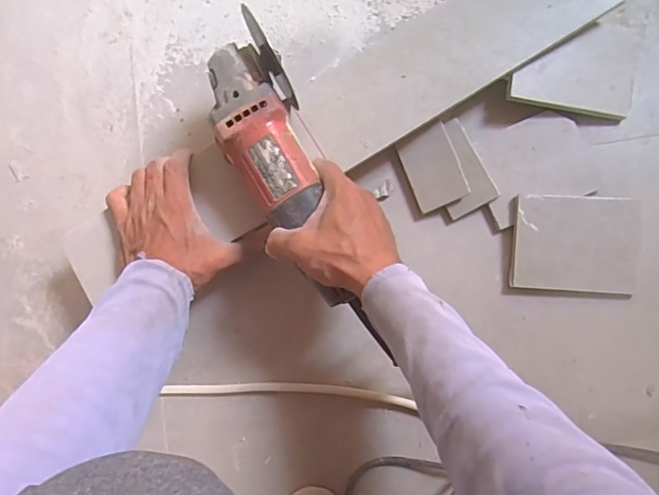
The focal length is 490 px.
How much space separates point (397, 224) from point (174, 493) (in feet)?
1.212

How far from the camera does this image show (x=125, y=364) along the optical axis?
1.185 ft

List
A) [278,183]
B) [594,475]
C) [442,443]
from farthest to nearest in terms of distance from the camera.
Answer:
[278,183]
[442,443]
[594,475]

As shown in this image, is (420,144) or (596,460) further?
(420,144)

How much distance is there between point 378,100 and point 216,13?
0.779 ft

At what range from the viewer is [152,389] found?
40.5 cm

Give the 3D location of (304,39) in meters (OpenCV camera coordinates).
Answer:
(-0.028, -0.235, 0.550)

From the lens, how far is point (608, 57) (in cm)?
48.5

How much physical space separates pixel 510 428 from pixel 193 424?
14.09 inches

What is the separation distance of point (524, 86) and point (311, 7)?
0.828 ft

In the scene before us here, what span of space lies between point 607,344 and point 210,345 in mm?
404

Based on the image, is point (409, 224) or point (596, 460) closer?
point (596, 460)

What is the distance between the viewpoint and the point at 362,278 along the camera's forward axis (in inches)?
14.29

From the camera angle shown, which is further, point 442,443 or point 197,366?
point 197,366

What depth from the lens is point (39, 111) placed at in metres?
0.582

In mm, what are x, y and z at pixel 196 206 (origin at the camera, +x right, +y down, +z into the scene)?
(-130, -40, 474)

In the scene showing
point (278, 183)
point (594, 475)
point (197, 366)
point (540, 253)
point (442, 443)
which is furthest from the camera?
point (197, 366)

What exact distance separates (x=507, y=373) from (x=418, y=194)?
236 millimetres

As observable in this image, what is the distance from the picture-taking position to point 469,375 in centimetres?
30.2

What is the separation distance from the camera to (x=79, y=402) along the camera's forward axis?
1.011 feet

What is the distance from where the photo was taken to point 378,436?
19.42 inches

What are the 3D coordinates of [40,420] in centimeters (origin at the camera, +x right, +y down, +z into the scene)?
(-16.9, 10.1, 28.5)

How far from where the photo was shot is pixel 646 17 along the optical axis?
49.0 cm
